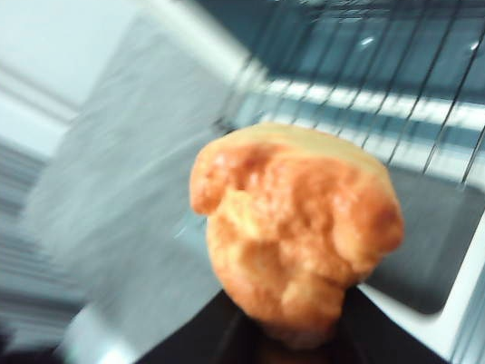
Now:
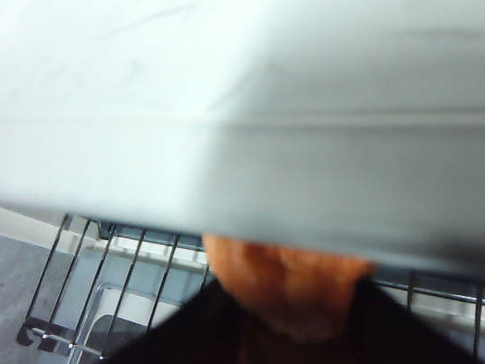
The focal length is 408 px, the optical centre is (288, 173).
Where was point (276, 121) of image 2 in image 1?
out of view
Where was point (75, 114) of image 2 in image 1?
out of view
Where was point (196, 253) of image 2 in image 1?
[331, 91]
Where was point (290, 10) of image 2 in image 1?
out of view
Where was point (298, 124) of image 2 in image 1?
out of view
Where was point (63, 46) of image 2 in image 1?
out of view
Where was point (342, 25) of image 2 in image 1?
out of view
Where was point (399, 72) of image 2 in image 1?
out of view
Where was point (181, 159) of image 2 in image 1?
out of view
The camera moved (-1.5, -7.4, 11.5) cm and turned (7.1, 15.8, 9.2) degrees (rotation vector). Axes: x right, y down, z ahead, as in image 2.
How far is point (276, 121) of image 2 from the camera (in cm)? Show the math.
Same point in image 1: out of view, so can't triangulate
Estimated depth: about 6.6 cm
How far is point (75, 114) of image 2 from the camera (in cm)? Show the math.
Same point in image 1: out of view, so can't triangulate
Estimated depth: about 8.4 cm
